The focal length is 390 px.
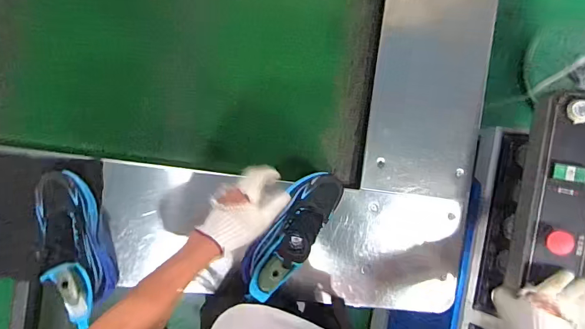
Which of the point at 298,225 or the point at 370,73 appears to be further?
the point at 370,73

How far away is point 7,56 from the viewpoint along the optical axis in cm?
71.2

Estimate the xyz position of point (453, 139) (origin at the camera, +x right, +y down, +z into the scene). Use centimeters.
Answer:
(33.9, -5.3, 82.4)

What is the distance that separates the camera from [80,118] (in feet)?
2.408

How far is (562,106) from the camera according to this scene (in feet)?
2.279

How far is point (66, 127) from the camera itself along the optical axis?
0.729 m

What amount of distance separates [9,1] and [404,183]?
0.832 metres

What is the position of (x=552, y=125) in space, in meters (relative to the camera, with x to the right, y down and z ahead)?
(0.464, -0.071, 0.702)

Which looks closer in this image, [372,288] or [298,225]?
[298,225]

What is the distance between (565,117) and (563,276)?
27.9 centimetres

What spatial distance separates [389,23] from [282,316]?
0.591 meters

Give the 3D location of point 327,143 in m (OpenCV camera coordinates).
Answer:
(0.072, -0.044, 0.800)

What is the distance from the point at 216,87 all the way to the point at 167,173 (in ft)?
0.647

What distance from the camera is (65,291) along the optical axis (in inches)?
24.09

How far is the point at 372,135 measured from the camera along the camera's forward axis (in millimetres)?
794

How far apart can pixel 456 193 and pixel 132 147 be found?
0.663m

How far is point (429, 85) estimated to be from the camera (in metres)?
0.811

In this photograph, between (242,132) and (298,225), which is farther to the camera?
(242,132)

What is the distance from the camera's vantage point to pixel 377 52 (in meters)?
0.791

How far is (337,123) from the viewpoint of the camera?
79.9 centimetres

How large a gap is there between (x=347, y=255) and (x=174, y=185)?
37.5 centimetres
